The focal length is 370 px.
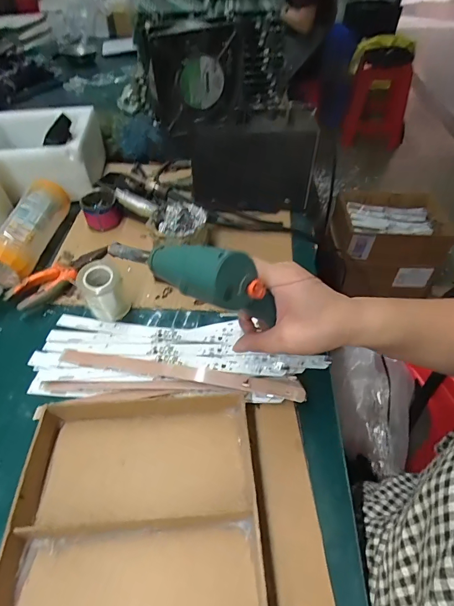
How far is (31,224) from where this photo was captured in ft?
1.721

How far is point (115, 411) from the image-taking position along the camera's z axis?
381 mm

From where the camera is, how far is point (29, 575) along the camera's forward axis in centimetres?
30.3

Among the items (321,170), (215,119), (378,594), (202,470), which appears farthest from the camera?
(321,170)

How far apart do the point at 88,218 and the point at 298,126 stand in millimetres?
341

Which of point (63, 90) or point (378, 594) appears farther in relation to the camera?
point (63, 90)

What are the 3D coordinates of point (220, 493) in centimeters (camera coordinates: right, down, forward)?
(-0.6, 17.5, 33.8)

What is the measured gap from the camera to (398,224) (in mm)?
1306

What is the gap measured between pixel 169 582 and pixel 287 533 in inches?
4.13

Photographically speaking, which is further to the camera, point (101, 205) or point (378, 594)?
point (101, 205)

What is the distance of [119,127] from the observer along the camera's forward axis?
0.710 meters

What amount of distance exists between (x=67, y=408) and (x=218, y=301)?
218 mm

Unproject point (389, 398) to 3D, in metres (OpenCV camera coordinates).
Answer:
(0.350, 0.206, 0.793)

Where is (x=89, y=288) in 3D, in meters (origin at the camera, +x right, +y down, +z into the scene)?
(-0.164, -0.017, 0.439)

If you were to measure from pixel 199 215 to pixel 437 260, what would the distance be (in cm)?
103.2

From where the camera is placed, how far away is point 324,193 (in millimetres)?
1930

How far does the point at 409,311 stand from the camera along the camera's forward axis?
0.347 metres

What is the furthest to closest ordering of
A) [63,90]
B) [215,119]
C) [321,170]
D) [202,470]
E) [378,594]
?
1. [321,170]
2. [63,90]
3. [215,119]
4. [202,470]
5. [378,594]

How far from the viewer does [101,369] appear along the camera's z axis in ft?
1.369

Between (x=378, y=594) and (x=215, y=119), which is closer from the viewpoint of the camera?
(x=378, y=594)

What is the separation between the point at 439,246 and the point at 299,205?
2.680ft

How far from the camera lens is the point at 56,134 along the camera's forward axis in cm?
57.5

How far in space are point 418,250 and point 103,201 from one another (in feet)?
3.391
